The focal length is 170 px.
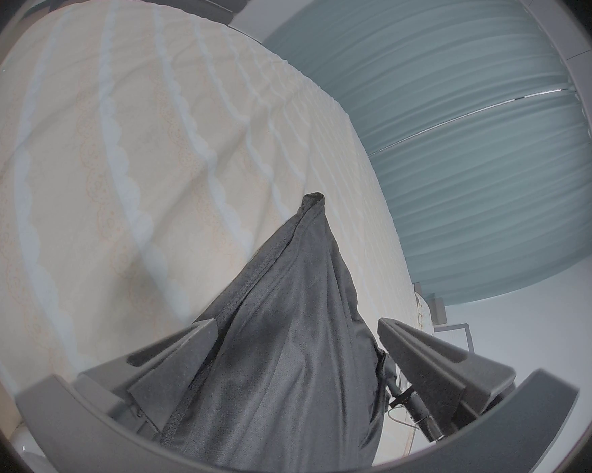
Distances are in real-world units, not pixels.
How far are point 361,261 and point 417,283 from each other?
5.381ft

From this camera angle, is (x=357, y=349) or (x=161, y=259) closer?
(x=161, y=259)

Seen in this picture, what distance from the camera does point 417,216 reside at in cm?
131.3

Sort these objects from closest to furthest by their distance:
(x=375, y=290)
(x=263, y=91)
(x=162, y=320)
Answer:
(x=162, y=320) < (x=263, y=91) < (x=375, y=290)

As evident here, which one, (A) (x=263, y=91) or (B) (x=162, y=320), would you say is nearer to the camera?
(B) (x=162, y=320)

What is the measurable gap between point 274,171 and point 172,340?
0.688 ft

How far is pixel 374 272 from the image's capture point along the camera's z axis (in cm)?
45.0

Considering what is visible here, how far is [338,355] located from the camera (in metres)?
0.22

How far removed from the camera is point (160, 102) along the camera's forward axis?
11.6 centimetres

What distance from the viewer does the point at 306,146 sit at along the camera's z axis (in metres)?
0.32

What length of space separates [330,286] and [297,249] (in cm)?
8.2

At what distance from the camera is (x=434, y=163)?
1087mm

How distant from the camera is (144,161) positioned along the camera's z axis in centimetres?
10.3

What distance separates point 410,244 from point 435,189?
538mm

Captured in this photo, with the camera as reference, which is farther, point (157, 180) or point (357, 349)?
point (357, 349)

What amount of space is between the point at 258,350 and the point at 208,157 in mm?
183

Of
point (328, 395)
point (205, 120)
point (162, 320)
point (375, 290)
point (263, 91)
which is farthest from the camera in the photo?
point (375, 290)

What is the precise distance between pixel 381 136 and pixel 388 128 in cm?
8.6

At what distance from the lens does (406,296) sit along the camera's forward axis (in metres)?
0.84

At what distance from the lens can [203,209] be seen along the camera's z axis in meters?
0.14

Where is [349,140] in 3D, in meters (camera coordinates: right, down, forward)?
(0.252, -0.453, 0.738)

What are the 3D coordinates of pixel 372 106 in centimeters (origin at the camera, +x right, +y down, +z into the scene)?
(62.2, -106.0, 114.5)

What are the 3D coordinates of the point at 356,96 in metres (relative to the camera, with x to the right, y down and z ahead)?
(0.506, -1.164, 1.169)
